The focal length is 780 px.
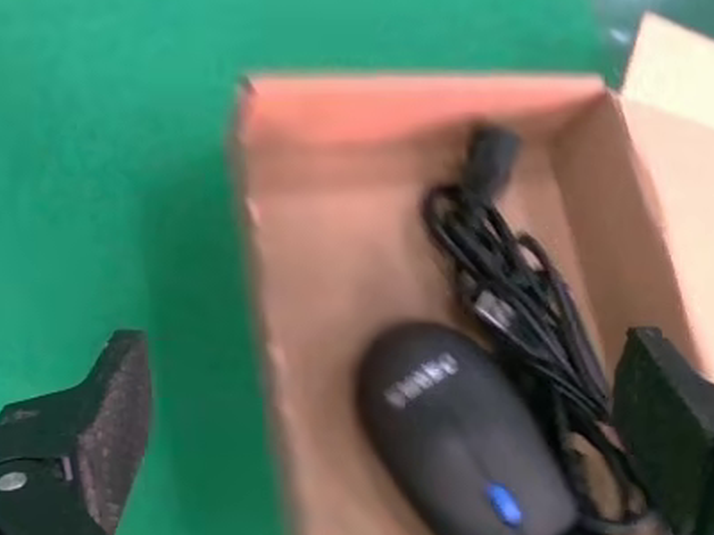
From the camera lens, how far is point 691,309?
34.1 cm

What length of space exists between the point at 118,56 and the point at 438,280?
0.178 meters

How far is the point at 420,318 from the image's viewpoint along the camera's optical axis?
0.349 meters

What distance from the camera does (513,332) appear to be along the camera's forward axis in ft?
1.050

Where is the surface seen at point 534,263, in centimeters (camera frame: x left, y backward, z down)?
(-8.0, -35.4, -0.1)

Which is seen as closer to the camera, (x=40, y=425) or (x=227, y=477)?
(x=40, y=425)

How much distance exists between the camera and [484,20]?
1.415 feet

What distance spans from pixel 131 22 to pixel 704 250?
0.935ft

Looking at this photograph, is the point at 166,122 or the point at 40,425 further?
the point at 166,122

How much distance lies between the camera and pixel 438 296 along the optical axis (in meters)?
0.356

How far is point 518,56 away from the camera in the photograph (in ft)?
1.407

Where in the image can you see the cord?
(532, 312)

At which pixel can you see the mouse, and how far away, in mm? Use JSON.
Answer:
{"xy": [461, 446], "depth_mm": 290}

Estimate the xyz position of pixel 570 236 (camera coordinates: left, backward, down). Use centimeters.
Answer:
(-10.5, -39.0, -1.5)

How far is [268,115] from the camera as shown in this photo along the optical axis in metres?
0.314

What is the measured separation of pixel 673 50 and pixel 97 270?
30.2 centimetres

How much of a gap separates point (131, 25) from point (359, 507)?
24.2 cm

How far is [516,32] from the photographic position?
43.5 centimetres

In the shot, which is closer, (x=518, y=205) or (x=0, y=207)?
(x=0, y=207)
